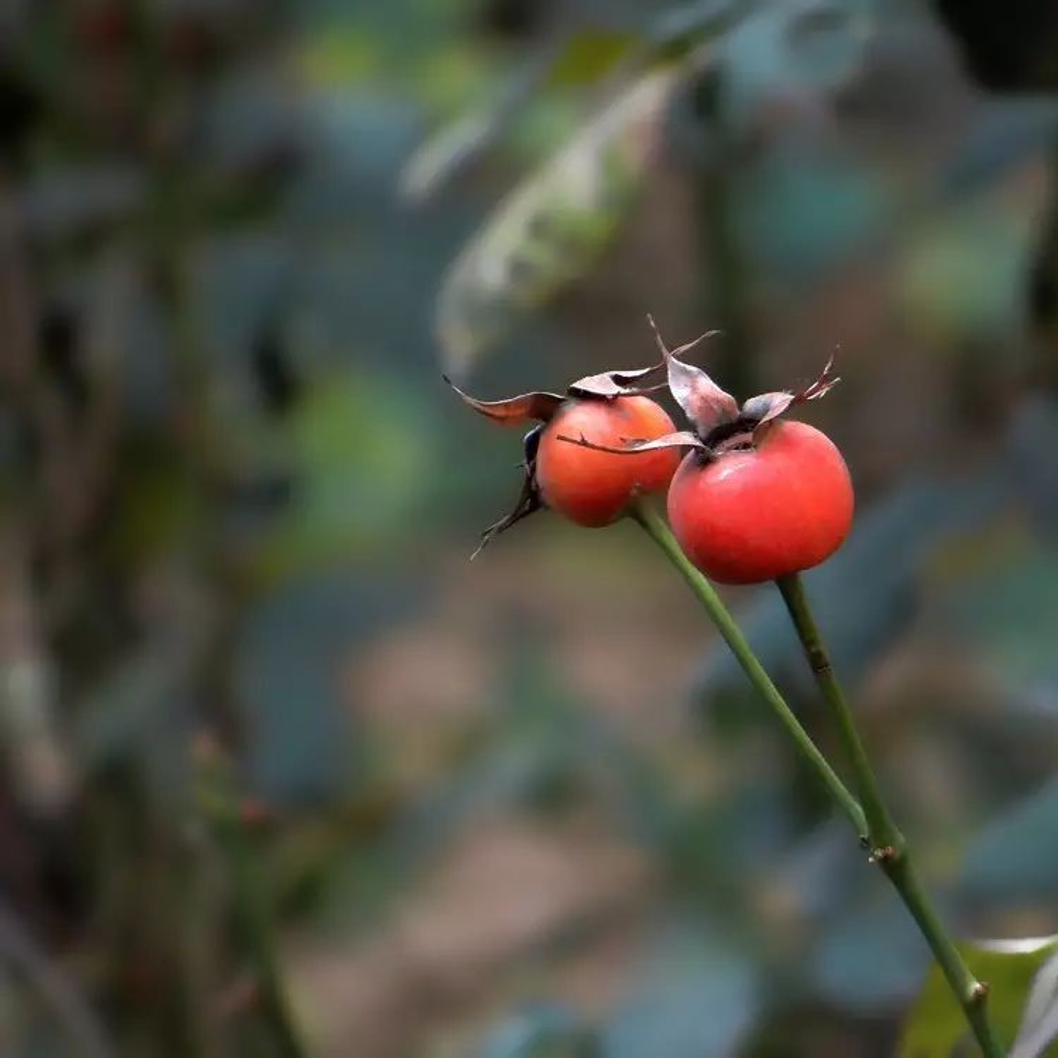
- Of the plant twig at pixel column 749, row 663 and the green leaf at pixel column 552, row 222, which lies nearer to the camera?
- The plant twig.
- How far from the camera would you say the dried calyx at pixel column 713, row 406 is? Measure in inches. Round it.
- 11 in.
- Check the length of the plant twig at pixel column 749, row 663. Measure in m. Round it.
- 0.04 m.
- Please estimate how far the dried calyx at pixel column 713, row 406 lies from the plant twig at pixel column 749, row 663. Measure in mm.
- 25 mm.
